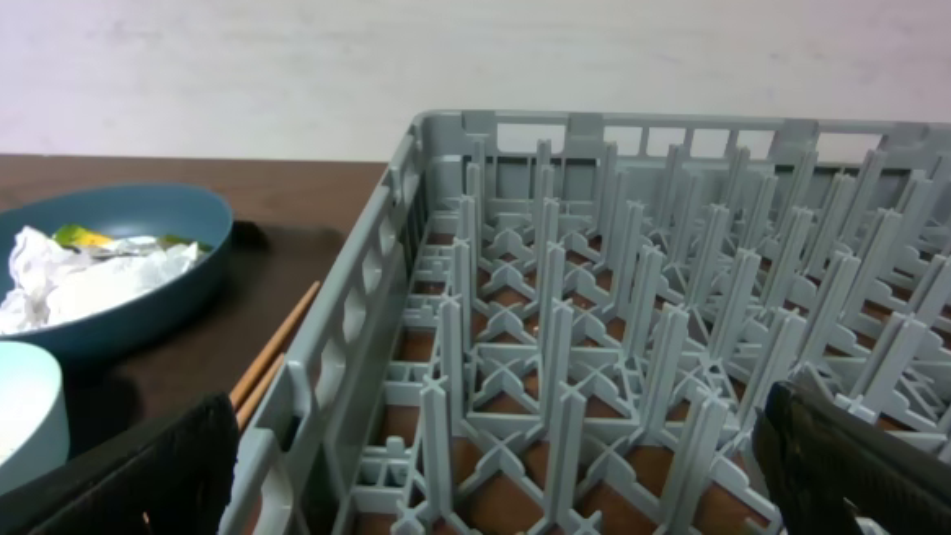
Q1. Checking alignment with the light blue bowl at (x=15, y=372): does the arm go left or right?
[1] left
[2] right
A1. 1

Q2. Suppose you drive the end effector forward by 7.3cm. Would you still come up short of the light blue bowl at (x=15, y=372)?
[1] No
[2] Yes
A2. 2

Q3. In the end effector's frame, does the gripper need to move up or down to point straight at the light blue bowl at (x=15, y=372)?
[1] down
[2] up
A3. 1

